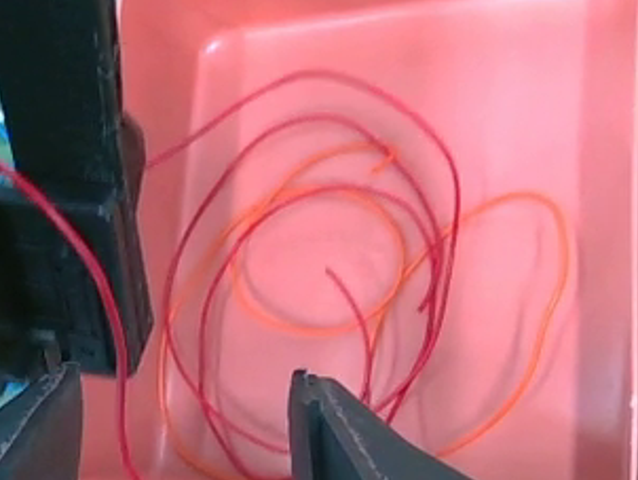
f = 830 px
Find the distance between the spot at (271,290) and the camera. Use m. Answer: approximately 0.33 meters
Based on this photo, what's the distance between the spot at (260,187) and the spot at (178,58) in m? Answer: approximately 0.07 meters
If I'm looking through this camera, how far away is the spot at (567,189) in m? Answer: approximately 0.30 meters
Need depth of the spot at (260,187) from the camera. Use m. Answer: approximately 0.34 meters
